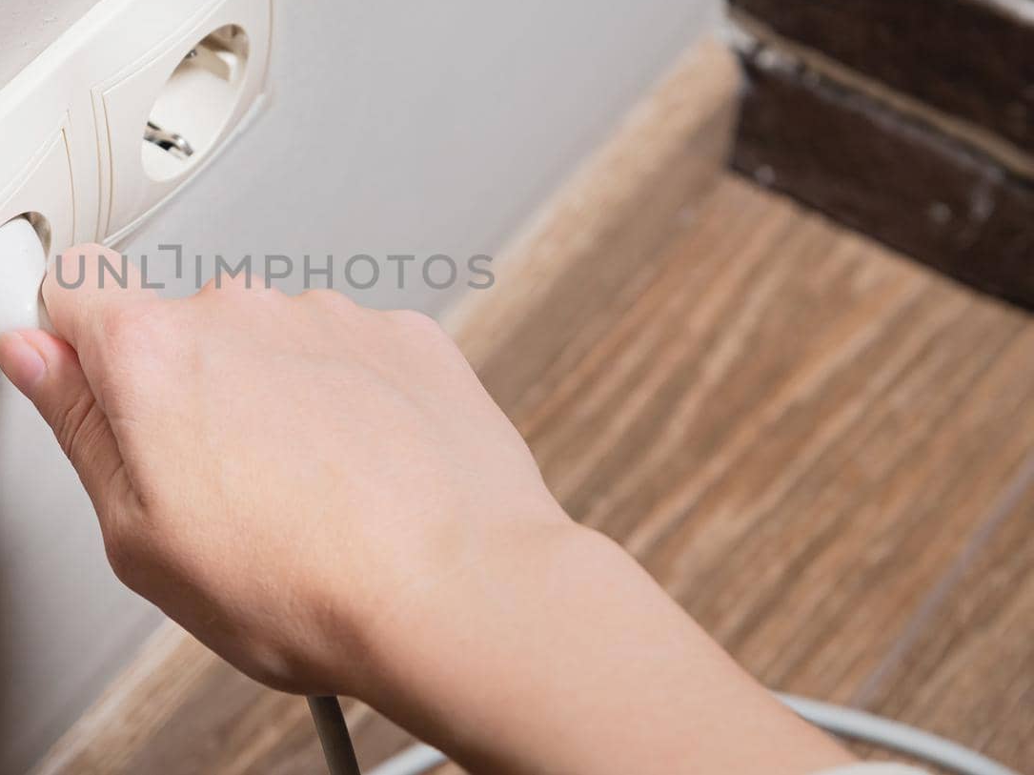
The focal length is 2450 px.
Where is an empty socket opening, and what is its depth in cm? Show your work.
Location: (195, 103)
Opposite edges: (153, 179), (238, 26)
Size in pixels = √((238 − 153)² + (179 − 26)²) = 175 px
Physical size ≈ 3.9 cm
Depth = focal length × physical size ÷ size in pixels = 2450 × 3.9 ÷ 175 = 54.6 cm
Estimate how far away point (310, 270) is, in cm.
63.9
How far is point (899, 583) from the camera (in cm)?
74.7
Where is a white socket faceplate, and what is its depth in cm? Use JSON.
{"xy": [43, 170], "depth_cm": 48.9}
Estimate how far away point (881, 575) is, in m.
0.748
